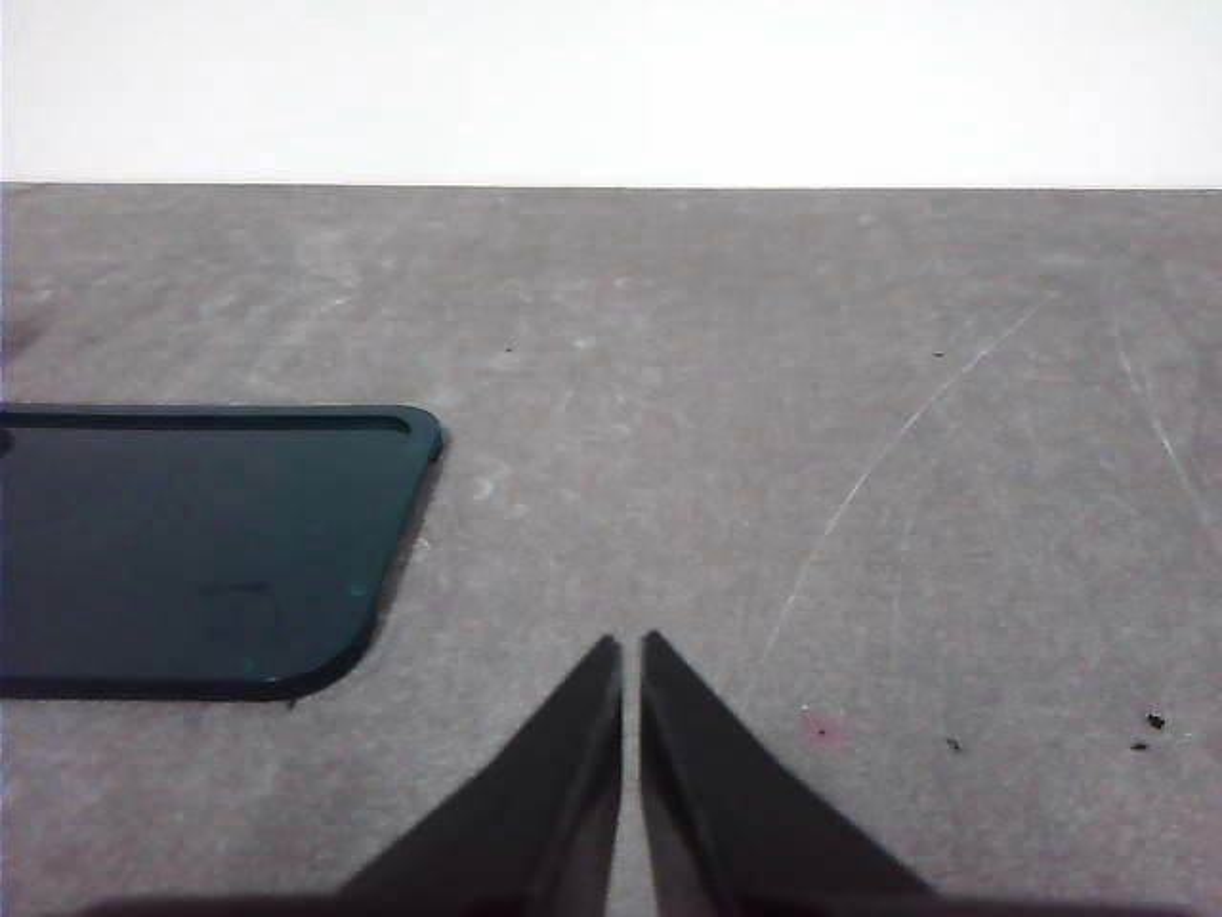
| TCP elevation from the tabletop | 4.5 inches |
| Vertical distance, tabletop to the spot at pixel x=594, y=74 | 3.4 inches |
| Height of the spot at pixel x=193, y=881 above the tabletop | 0.0 inches |
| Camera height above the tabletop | 8.2 inches |
